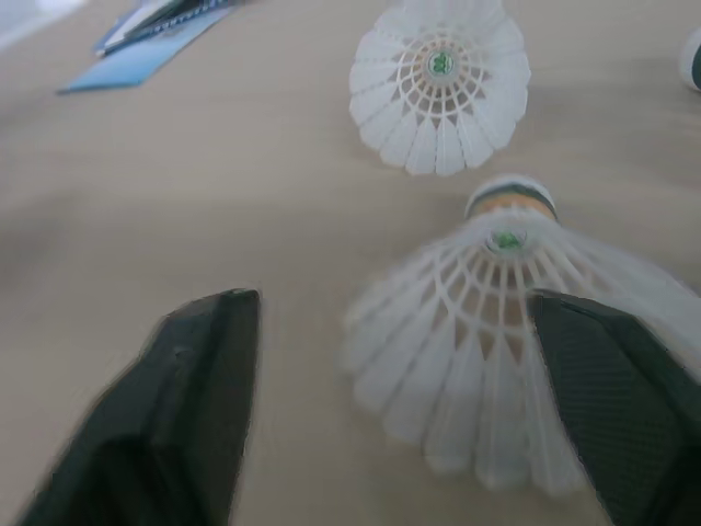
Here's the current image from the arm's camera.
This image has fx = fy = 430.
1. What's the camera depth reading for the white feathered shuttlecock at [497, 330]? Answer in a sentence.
I'd say 4.5 inches.
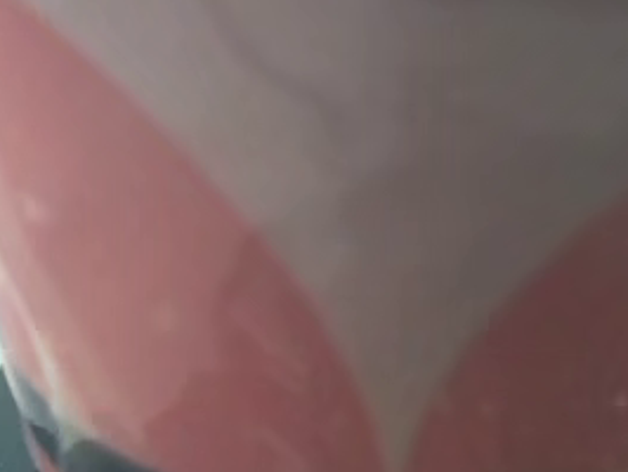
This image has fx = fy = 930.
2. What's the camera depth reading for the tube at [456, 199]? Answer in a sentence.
I'd say 1.8 inches.
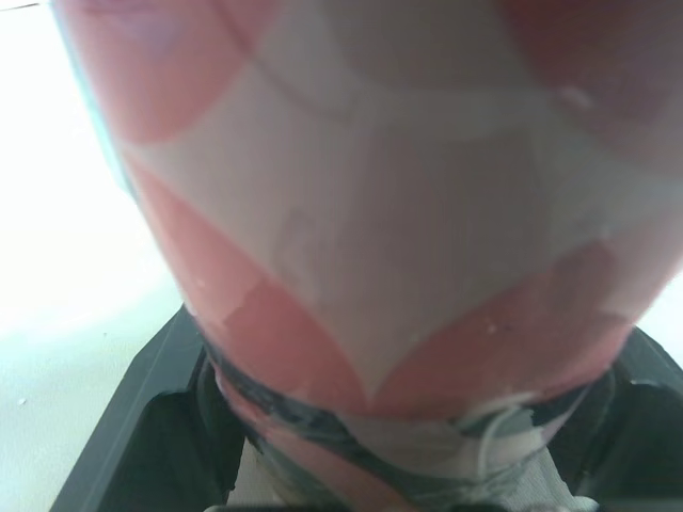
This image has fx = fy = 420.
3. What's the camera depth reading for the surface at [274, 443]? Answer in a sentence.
I'd say 2.4 inches.
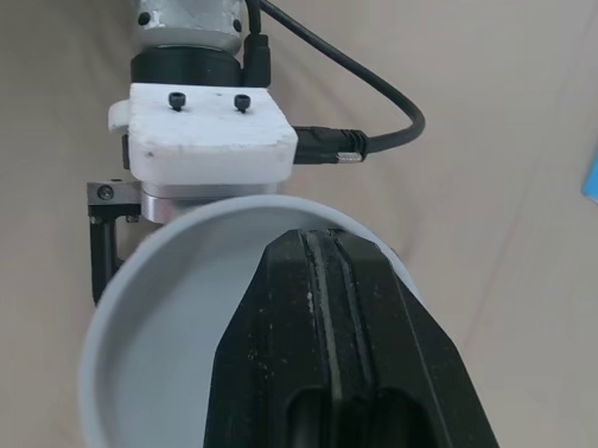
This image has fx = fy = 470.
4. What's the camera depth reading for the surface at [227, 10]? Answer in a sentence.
I'd say 7.3 inches.
